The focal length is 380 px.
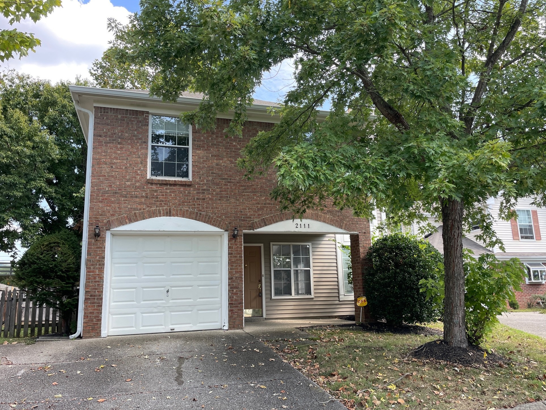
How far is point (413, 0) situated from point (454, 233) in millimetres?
3747

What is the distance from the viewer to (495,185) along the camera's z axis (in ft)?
16.3

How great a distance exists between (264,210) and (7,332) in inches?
255

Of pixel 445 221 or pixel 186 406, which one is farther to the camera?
pixel 445 221

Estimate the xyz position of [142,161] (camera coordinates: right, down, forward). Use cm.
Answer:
(-307, -101, 889)

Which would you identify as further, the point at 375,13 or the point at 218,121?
the point at 218,121

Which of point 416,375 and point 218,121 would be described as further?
point 218,121

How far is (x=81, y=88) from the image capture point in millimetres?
8485

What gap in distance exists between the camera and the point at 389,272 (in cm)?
944

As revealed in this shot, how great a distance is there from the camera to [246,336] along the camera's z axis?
324 inches

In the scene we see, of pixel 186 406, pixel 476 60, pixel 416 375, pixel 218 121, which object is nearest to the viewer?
pixel 186 406

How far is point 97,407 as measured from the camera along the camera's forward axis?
14.2ft

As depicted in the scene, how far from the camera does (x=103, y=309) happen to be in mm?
8158

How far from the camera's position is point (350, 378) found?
538 centimetres

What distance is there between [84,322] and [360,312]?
6.75 m

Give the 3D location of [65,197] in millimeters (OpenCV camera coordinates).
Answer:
(-8282, -307, 15068)

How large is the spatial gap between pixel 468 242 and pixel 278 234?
12661 millimetres

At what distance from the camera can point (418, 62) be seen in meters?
5.87

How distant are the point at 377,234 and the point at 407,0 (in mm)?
8547

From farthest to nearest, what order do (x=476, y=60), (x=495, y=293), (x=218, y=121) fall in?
(x=218, y=121)
(x=476, y=60)
(x=495, y=293)

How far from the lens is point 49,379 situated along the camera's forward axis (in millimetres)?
5257

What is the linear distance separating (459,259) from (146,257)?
6509mm

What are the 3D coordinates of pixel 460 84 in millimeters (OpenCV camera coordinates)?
(2789, -1795, 5707)
